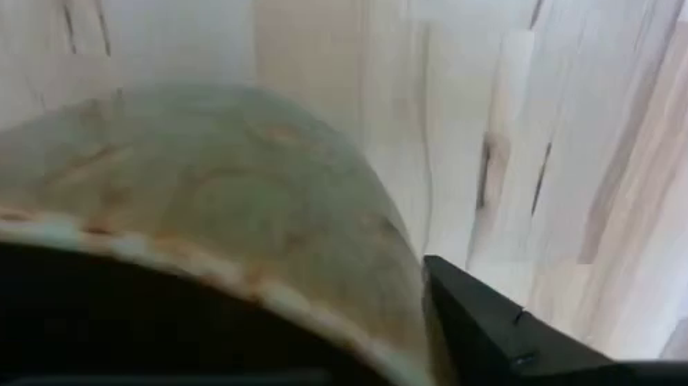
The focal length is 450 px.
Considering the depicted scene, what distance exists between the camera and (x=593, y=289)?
18.1 cm

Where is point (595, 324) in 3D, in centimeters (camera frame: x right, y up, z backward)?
(10.9, -5.7, -18.9)

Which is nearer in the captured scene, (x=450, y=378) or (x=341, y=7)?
(x=450, y=378)

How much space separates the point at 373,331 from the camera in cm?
6.2

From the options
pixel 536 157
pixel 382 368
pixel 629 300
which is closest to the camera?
pixel 382 368

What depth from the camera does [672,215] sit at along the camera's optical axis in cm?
16.8

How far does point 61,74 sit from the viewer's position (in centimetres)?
14.2

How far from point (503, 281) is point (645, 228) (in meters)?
0.058

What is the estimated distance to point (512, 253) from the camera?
0.568 feet

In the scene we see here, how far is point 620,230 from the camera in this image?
170 millimetres

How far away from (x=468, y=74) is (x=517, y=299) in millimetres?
96

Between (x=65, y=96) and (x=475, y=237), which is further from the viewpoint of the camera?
(x=475, y=237)

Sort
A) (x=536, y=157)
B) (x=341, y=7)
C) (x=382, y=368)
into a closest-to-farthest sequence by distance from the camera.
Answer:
(x=382, y=368) < (x=341, y=7) < (x=536, y=157)

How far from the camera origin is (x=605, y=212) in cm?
16.7

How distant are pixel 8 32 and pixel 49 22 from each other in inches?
0.51

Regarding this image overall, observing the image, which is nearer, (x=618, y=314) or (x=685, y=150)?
(x=685, y=150)

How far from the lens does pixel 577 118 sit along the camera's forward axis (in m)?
0.151

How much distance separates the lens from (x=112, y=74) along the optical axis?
0.468 ft

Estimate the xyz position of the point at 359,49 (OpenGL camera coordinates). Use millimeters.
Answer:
(5, 45, -141)

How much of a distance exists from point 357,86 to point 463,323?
3.62 inches

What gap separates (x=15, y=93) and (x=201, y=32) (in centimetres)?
6.4

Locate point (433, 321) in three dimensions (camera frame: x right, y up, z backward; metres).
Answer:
(0.017, -0.024, -0.084)

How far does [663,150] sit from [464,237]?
77mm
